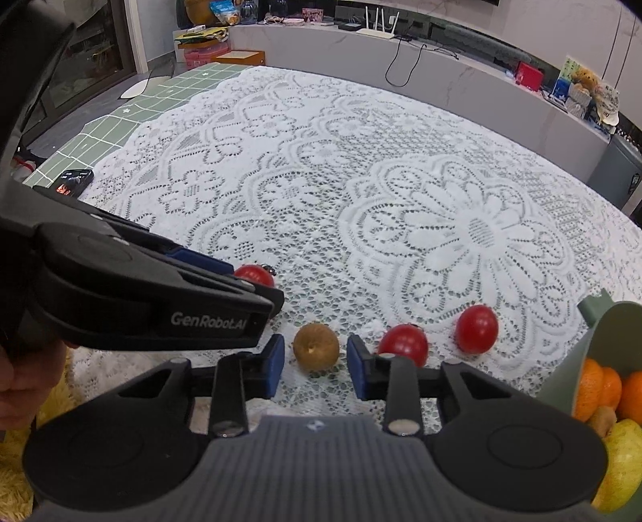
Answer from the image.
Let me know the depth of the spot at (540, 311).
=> 203 mm
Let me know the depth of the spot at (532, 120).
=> 1105 mm
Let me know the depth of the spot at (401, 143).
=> 332 mm
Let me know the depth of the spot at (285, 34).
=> 1417 mm
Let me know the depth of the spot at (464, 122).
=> 395 mm
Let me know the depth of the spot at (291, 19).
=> 1401 mm
